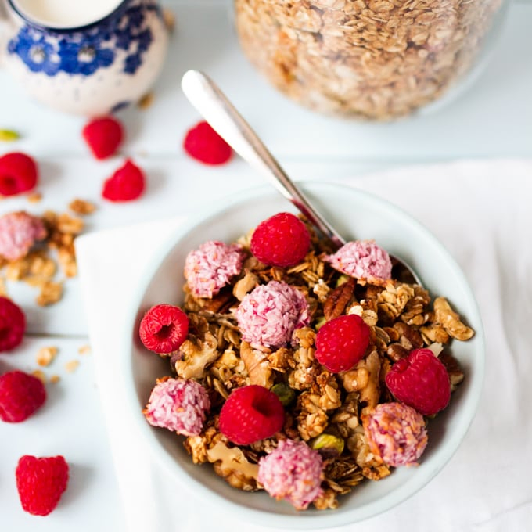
Prompt: Say the depth of the pink coconut macaroon near <271, 314>. Roughly is fine.
Response: Roughly 15 in.

Prompt: the fresh raspberry near <420, 382> or the white ceramic bowl near <351, 226> nearer to camera
Response: The fresh raspberry.

Prompt: Hey, how wide's the pink coconut macaroon near <271, 314>? Roughly is fine.
Response: Roughly 1 in.

Prompt: The fresh raspberry near <420, 382> width? Roughly is fine.
Response: Roughly 1 in.

Prompt: What's the actual width across the white ceramic bowl near <351, 226>? Roughly is fine.
Response: Roughly 5 in.

Prompt: Need depth of the silver spoon near <260, 155> from the camera. Roughly is fine.
Response: Roughly 17 in.

